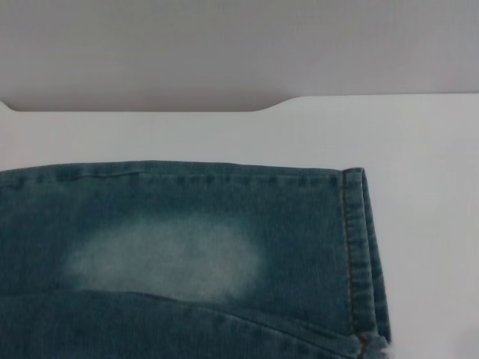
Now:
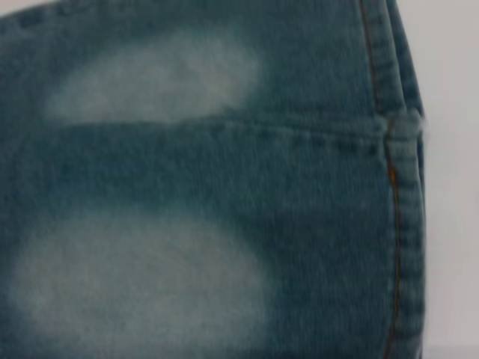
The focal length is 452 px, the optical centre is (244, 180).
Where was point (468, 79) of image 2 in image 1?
[427, 311]
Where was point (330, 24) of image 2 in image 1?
[320, 236]
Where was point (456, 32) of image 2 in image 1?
[420, 266]
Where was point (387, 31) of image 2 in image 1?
[366, 254]
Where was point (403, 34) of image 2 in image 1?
[378, 259]
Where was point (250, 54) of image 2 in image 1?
[252, 248]
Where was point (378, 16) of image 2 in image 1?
[359, 239]
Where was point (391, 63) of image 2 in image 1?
[367, 284]
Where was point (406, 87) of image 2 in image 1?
[377, 308]
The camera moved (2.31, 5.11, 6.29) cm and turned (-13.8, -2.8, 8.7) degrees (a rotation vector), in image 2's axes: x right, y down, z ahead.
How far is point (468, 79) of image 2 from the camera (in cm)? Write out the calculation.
Same point in image 1: (427, 311)
Lens distortion: small
Corrected for the turn = (427, 311) rotated by (13.8, 2.8, -8.7) degrees = (456, 170)
Parallax in y = 170 - 79 = 91 px
Pixels from centre = 170 - 180 = -10 px
Depth = (focal length · move down - pixels from centre · move ahead) / parallax = (452 · 5.11 - (-10) · 6.29) / 91 = (2309.72 - (-62.9)) / 91 = 2372.62 / 91 = 26.1 cm
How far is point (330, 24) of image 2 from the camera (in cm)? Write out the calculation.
Same point in image 1: (320, 236)
Lens distortion: small
Corrected for the turn = (320, 236) rotated by (13.8, 2.8, -8.7) degrees = (343, 113)
Parallax in y = 113 - 24 = 89 px
Pixels from centre = 113 - 180 = -67 px
Depth = (focal length · move down - pixels from centre · move ahead) / parallax = (452 · 5.11 - (-67) · 6.29) / 89 = (2309.72 - (-421.43)) / 89 = 2731.15 / 89 = 30.7 cm
